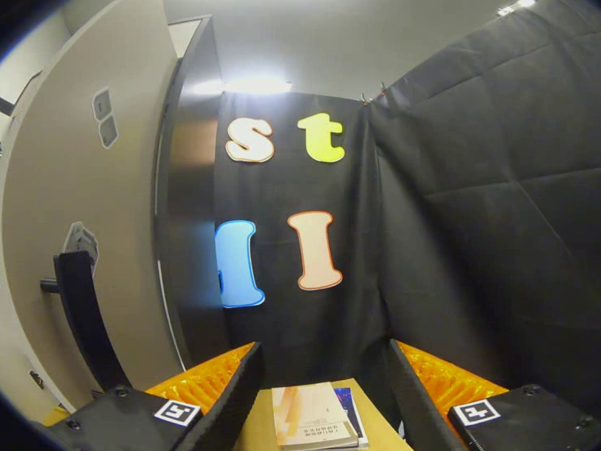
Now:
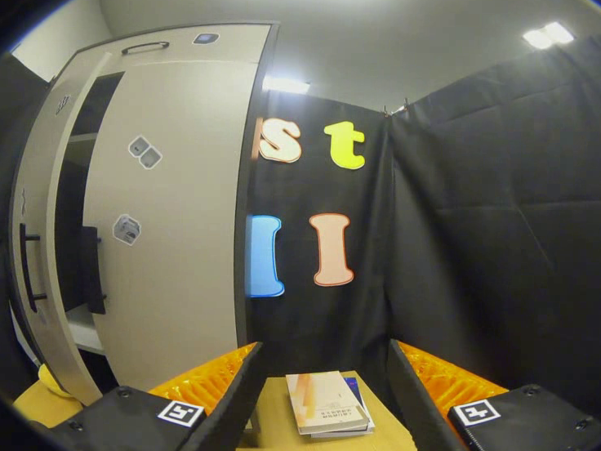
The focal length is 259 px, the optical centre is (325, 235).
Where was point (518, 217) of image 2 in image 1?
[517, 197]
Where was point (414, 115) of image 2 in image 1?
[392, 98]
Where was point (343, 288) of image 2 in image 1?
[332, 291]
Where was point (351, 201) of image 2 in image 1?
[333, 196]
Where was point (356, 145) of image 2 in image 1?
[334, 136]
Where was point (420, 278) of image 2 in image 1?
[416, 273]
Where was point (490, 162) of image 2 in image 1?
[477, 137]
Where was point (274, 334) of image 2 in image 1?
[263, 345]
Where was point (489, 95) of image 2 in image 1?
[467, 65]
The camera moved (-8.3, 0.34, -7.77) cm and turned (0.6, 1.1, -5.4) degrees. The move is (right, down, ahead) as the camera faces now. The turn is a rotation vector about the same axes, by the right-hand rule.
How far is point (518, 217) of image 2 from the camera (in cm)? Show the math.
In image 1: (517, 197)
Lens distortion: too large to triangulate
Depth: about 56.8 cm
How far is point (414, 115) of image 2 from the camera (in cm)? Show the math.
In image 1: (392, 98)
Lens distortion: too large to triangulate
Depth: about 107.8 cm
